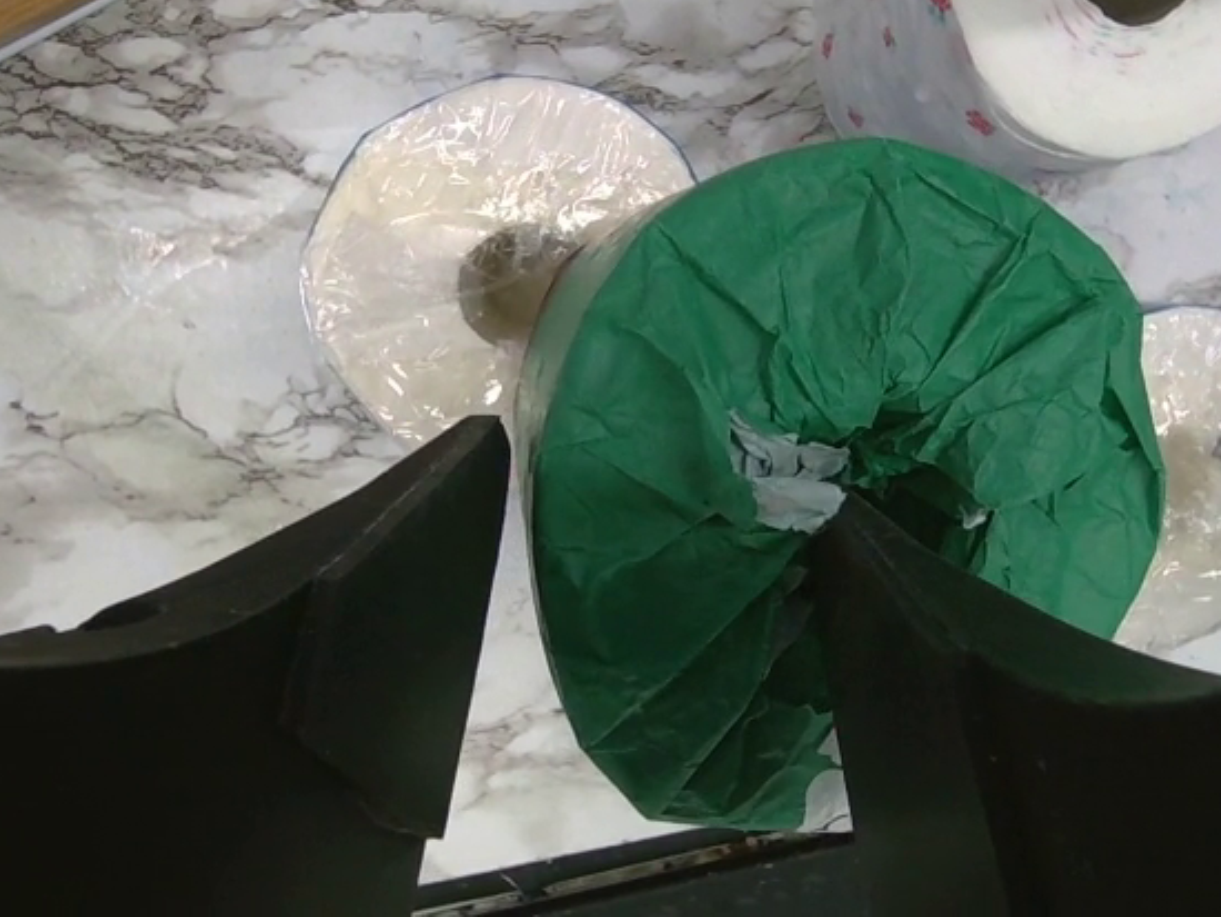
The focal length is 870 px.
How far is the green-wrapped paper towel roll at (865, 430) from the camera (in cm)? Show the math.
Physical size: about 10.4 cm
Edge pixels: (544, 627), (1119, 275)
Size in the image = sqrt((1119 - 544)^2 + (627 - 275)^2) = 674 px
Depth = focal length * physical size / size in the image = 870 * 10.4 / 674 = 13.4 cm
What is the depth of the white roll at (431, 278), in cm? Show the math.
Physical size: about 9.9 cm
Edge pixels: (346, 383), (586, 89)
Size in the image = sqrt((586 - 346)^2 + (383 - 89)^2) = 380 px
Depth = focal length * physical size / size in the image = 870 * 9.9 / 380 = 22.7 cm
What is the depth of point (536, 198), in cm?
22.6
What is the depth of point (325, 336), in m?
0.224
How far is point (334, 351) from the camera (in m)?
0.225
